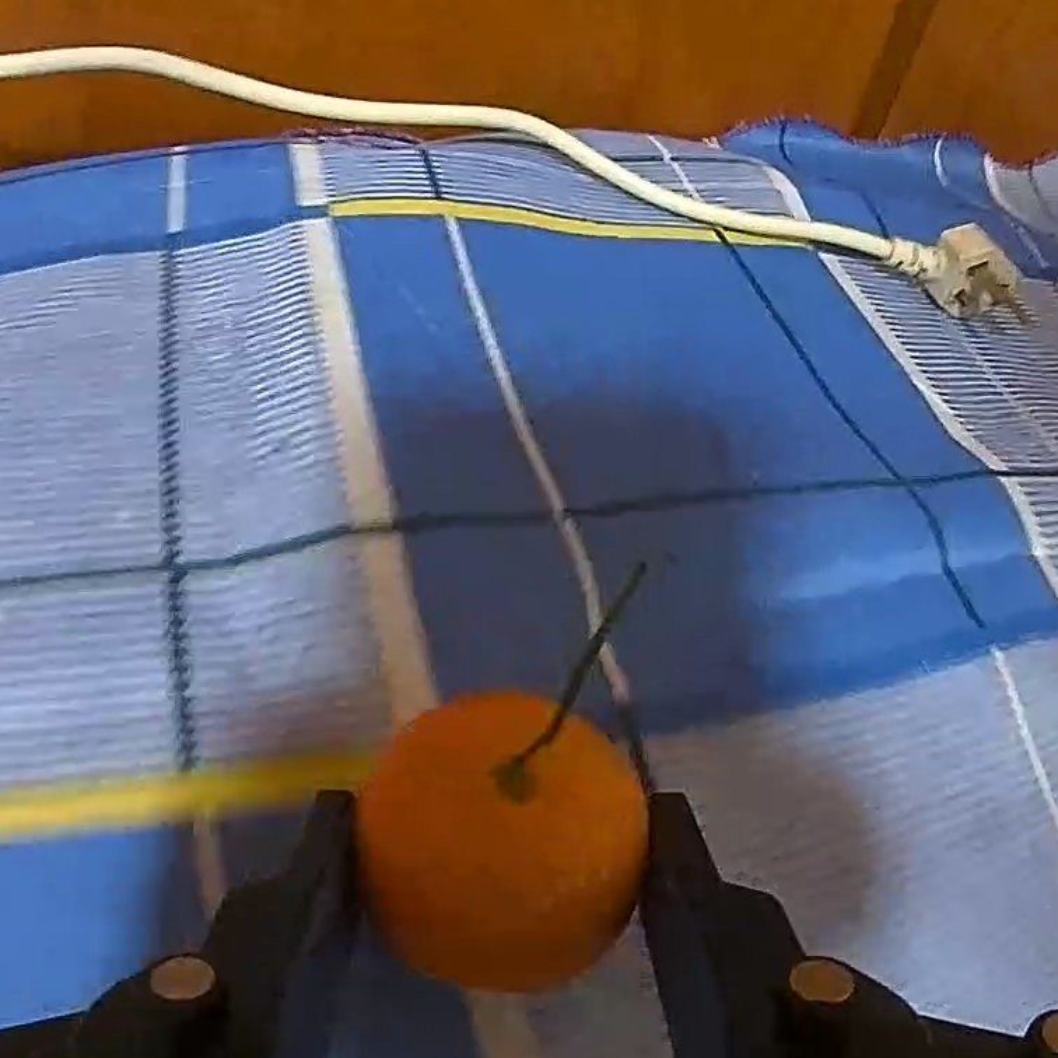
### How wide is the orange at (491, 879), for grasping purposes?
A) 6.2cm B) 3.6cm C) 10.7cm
B) 3.6cm

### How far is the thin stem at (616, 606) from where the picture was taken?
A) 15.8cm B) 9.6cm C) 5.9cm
A) 15.8cm

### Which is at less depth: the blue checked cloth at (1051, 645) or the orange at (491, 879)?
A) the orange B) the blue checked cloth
A) the orange

